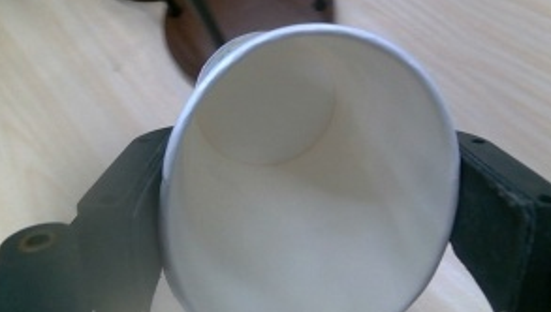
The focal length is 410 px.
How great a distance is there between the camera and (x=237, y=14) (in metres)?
0.242

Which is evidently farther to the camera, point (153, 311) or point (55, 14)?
point (55, 14)

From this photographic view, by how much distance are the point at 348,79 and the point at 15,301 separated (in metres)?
0.102

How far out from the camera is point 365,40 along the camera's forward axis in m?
0.076

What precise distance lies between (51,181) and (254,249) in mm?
184

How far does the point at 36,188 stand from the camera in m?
0.240

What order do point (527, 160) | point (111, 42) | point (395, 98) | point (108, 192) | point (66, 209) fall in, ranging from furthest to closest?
point (111, 42) → point (66, 209) → point (527, 160) → point (395, 98) → point (108, 192)

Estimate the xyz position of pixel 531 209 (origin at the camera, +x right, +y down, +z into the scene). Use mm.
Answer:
(42, 9, 69)

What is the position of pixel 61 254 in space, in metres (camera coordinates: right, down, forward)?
(-0.032, 0.015, 0.062)

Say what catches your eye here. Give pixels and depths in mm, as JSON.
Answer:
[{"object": "single white paper cup", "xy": [309, 187], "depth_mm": 140}]

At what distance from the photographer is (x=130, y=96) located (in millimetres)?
249

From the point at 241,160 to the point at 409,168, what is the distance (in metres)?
0.077

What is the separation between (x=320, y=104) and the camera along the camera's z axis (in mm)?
152

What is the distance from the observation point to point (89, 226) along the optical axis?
0.066 m

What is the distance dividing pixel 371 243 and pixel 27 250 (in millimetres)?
75

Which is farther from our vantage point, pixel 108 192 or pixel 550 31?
pixel 550 31

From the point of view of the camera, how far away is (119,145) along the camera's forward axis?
0.240 metres

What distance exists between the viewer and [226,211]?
119mm
